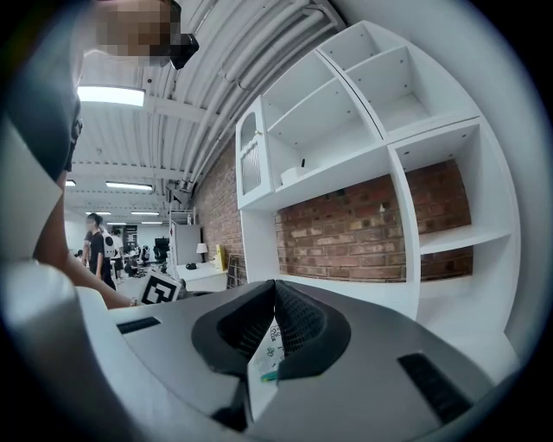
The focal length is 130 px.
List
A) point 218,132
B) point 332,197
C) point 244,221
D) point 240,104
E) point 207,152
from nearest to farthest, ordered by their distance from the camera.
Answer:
point 332,197 → point 244,221 → point 240,104 → point 218,132 → point 207,152

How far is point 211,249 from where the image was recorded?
2110 millimetres

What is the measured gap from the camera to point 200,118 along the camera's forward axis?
1.380m

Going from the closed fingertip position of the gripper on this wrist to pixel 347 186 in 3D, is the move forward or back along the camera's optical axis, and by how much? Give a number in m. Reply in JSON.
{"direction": "forward", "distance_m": 0.412}

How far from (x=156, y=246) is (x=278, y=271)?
513.1cm

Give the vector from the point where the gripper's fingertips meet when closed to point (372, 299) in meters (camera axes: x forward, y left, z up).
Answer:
(0.295, -0.395, -0.271)

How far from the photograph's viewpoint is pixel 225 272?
140.4 centimetres

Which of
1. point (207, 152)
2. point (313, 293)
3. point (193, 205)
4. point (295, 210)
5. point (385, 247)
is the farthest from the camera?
point (193, 205)

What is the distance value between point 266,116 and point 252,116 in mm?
126

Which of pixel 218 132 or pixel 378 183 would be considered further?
pixel 218 132

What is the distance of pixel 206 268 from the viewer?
1664 millimetres

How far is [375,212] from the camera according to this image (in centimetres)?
50.2

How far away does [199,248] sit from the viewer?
2210 mm

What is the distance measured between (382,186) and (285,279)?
72.8 centimetres

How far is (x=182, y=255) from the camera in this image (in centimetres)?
214.5

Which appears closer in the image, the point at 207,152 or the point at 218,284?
the point at 218,284

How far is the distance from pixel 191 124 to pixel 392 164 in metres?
2.508

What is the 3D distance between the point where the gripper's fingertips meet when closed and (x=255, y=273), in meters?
0.661

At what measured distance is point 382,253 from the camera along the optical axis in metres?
0.473

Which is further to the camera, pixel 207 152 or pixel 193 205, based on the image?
pixel 193 205

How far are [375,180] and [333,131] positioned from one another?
0.317 metres

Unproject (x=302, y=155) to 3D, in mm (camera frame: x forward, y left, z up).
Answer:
(691, -153, 356)

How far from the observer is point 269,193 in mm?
530

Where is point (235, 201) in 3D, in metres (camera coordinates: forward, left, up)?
(1.446, 0.461, 0.193)

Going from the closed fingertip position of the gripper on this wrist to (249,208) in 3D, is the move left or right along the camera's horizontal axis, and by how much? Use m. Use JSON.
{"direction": "left", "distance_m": 0.144}

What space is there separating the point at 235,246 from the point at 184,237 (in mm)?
1565

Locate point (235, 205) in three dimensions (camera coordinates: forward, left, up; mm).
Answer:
(1446, 461, 154)
